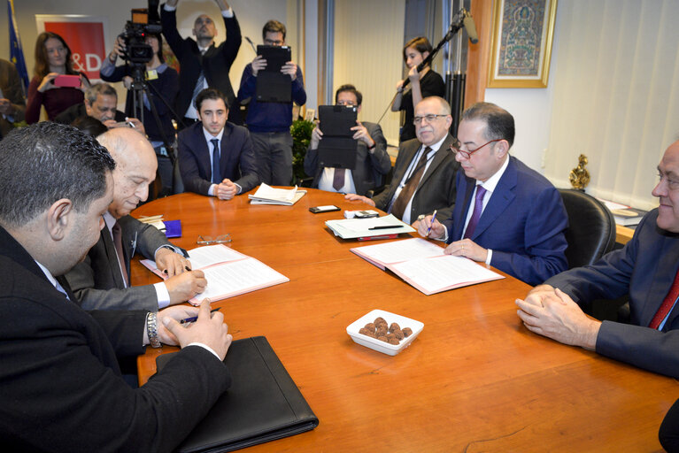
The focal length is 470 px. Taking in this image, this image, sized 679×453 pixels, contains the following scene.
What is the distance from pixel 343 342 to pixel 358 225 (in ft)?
3.56

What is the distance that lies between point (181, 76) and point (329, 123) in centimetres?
166

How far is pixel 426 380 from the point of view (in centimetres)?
107

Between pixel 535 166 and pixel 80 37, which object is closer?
pixel 535 166

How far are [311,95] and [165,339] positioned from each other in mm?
6322

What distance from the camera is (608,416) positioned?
3.11 ft

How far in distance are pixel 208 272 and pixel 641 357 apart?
132cm

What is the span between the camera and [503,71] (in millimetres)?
3434

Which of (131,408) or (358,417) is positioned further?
(358,417)

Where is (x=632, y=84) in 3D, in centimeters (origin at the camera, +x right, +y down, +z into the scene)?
(186, -90, 299)

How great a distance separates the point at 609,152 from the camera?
10.5 feet

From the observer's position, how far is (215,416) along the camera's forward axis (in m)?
0.91

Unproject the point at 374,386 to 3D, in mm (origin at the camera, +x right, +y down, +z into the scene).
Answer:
(77, 355, 1045)

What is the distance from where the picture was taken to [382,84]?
223 inches

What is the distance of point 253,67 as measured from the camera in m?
3.80

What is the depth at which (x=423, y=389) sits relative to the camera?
1.03 metres

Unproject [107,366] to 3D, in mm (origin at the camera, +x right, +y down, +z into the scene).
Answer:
(-443, 268, 897)

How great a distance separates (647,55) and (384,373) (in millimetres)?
2897

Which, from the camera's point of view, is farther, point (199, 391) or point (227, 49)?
point (227, 49)

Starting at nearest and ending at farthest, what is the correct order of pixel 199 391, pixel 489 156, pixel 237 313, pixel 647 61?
pixel 199 391 → pixel 237 313 → pixel 489 156 → pixel 647 61

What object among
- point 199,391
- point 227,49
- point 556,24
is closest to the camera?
point 199,391

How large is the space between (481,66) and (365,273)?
236 centimetres

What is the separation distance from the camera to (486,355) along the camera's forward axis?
1175mm
